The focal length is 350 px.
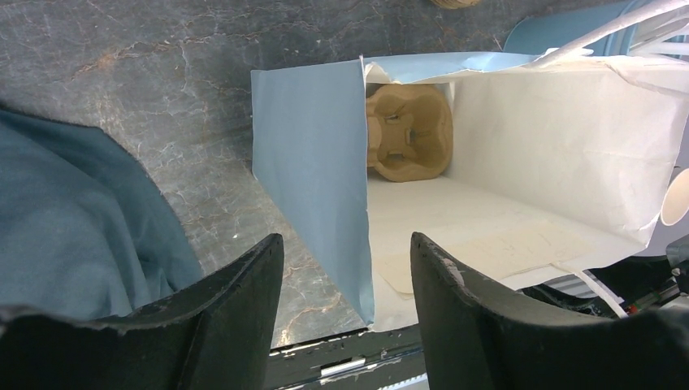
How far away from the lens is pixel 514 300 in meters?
0.079

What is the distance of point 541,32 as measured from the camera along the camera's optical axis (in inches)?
17.00

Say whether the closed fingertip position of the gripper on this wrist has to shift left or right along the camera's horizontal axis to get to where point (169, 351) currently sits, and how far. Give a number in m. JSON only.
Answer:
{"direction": "left", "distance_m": 0.027}

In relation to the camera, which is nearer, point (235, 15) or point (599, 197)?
point (599, 197)

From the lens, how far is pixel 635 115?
9.05 inches

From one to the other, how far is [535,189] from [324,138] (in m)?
0.215

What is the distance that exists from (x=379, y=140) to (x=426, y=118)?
0.060 metres

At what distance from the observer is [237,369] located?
0.088 meters

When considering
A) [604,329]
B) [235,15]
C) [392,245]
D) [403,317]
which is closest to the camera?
[604,329]

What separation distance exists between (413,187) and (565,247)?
157 millimetres

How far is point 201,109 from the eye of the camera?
338 mm

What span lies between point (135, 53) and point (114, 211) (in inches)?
5.57

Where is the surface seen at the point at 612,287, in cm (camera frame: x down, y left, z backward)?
(9.9, -28.6, -38.0)

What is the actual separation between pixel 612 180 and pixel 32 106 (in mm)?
449

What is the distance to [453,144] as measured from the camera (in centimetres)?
39.6

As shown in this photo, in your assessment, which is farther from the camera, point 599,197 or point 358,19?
point 358,19

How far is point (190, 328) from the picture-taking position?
62 millimetres

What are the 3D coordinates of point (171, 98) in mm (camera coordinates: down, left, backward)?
(-91, 166, -325)

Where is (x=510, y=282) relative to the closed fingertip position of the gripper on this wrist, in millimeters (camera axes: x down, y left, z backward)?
(32, -96, -55)

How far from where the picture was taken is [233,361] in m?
0.084

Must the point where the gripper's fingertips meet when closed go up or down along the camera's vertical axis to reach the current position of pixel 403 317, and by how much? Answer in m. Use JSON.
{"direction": "down", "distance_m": 0.037}

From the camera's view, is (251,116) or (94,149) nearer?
(94,149)

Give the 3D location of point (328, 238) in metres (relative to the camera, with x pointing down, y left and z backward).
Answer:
(0.021, 0.011, -0.177)

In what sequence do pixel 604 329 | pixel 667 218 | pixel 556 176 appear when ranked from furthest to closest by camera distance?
1. pixel 667 218
2. pixel 556 176
3. pixel 604 329

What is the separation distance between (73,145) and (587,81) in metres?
0.405

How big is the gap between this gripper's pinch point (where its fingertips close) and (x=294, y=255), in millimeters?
289

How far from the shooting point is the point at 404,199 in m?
0.326
